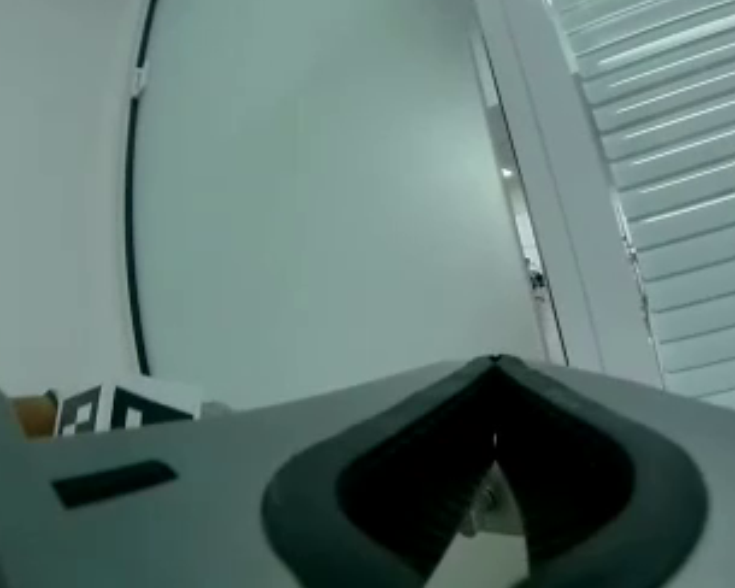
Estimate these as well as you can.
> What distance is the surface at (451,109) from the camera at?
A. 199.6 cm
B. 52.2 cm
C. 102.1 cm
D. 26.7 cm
D
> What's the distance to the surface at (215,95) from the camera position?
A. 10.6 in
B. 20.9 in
B
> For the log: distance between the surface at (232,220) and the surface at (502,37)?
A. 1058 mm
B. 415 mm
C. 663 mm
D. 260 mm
B
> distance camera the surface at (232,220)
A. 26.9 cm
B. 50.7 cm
B
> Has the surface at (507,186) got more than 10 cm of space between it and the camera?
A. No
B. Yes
B
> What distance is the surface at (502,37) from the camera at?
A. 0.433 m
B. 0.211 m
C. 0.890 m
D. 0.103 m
B
